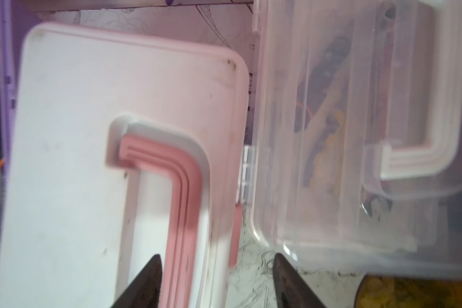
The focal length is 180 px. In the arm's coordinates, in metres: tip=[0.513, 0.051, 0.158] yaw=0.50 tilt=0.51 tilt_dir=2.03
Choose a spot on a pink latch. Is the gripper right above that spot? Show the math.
Pink latch: pixel (146, 155)
Spot straight below the gripper: (218, 252)
Error right in the picture ≈ -0.044 m
Error up in the picture ≈ 0.054 m
Picture right, in the arm's axes = (cos(yaw), sin(yaw)) = (cos(0.50), sin(0.50)) = (0.878, 0.479)
Picture up, in the arm's axes = (-sin(yaw), cos(yaw)) = (-0.479, 0.878)
Move = error right × picture right + error up × picture up = -0.044 × (0.878, 0.479) + 0.054 × (-0.479, 0.878) = (-0.064, 0.026) m
New position = tip + move = (0.513, 0.051) + (-0.064, 0.026) = (0.449, 0.077) m
Length of the move = √((-0.064)² + 0.026²) = 0.069 m
Lined up (within 0.02 m)? 0.069 ≥ 0.02, so no
